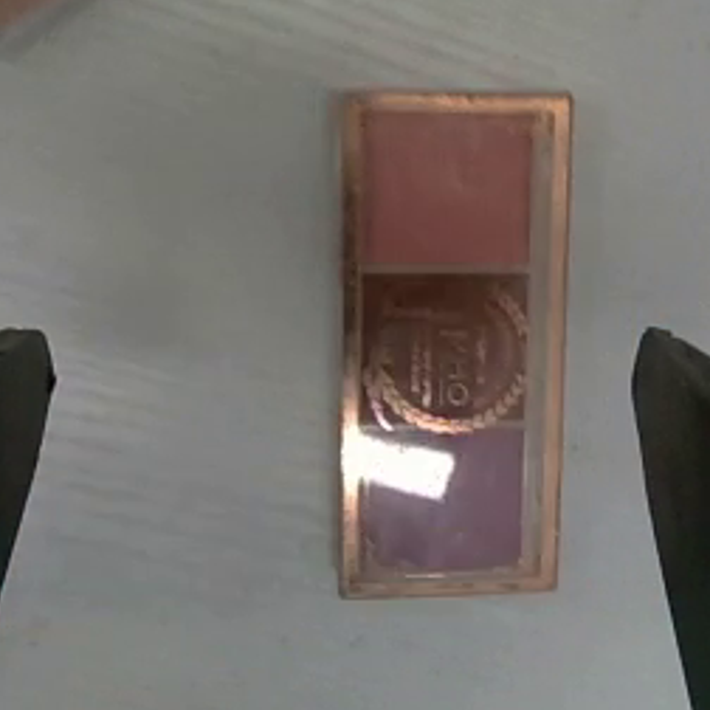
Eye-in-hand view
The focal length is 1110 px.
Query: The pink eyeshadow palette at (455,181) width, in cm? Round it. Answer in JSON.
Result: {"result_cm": 5}
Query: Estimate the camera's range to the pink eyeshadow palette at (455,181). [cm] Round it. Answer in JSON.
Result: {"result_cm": 22}
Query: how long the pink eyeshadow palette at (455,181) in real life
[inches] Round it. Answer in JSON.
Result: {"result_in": 4}
